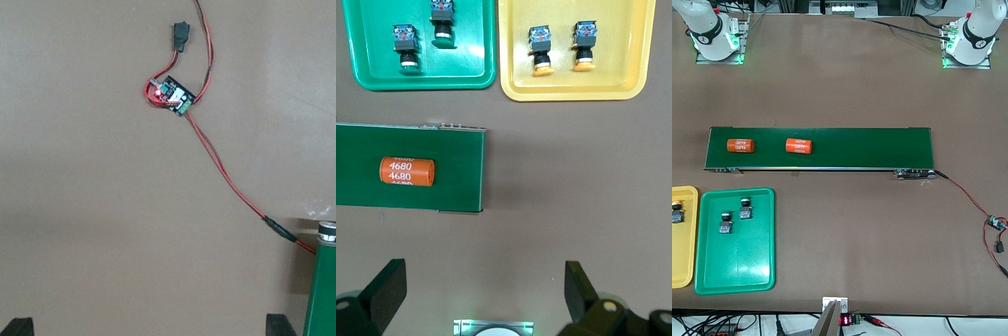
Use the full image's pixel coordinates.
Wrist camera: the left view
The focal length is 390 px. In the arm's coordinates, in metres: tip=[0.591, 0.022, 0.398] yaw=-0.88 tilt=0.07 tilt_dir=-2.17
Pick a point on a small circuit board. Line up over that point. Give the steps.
Small circuit board: at (174, 96)
Going straight down, the gripper lands at: (165, 177)
Gap right in the image ≈ 0.016 m
Gap up in the image ≈ 0.114 m
Image right, in the arm's axes = (cos(yaw), sin(yaw)) = (cos(-0.88), sin(-0.88)) = (0.637, -0.771)
Image up, in the arm's axes = (-sin(yaw), cos(yaw)) = (0.771, 0.637)
Move = gap right × image right + gap up × image up = 0.016 × (0.637, -0.771) + 0.114 × (0.771, 0.637) = (0.098, 0.060) m
New position = tip + move = (0.591, 0.022) + (0.098, 0.060) = (0.689, 0.082) m
Distance to move = √(0.098² + 0.060²) = 0.115 m
Lined up to begin with (within 0.02 m)? 0.115 ≥ 0.02, so no
